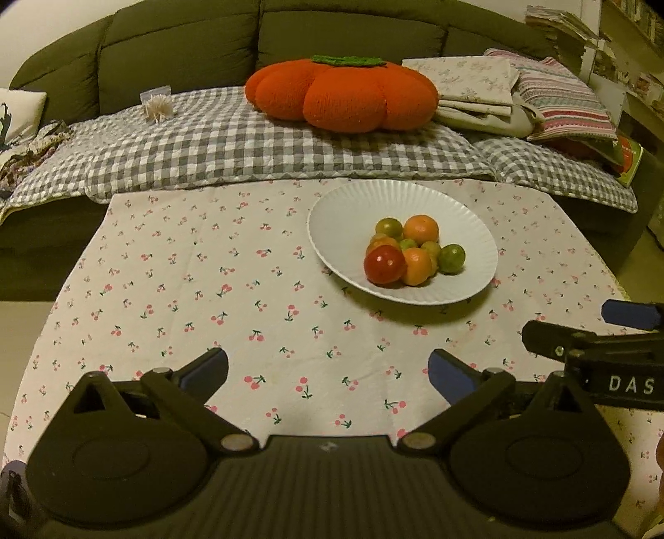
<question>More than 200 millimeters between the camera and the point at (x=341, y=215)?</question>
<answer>yes</answer>
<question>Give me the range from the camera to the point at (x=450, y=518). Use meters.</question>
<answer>0.037 meters</answer>
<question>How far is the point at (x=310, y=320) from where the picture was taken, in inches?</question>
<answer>11.1 inches</answer>
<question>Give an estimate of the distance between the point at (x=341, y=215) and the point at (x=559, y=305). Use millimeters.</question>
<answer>293 millimeters</answer>
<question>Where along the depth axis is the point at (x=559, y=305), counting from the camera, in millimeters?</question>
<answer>301 millimeters</answer>
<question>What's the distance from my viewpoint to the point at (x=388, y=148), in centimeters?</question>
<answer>47.4 centimeters</answer>
